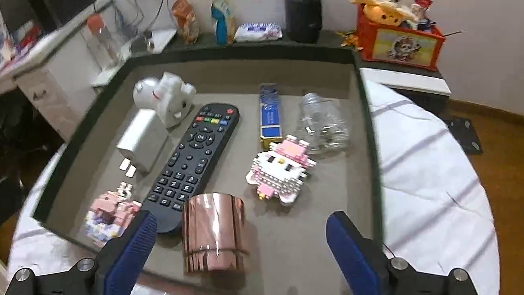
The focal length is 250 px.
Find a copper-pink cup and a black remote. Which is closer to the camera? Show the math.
Copper-pink cup: pixel (214, 237), depth ≈ 14.9 cm
Black remote: pixel (191, 161), depth ≈ 21.7 cm
Comparison: 14.9 < 21.7
Closer: copper-pink cup
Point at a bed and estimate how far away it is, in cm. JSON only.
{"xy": [428, 163], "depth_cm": 18.9}
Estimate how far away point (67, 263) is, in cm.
18.8
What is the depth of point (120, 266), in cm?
7.2
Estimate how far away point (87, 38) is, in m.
0.852
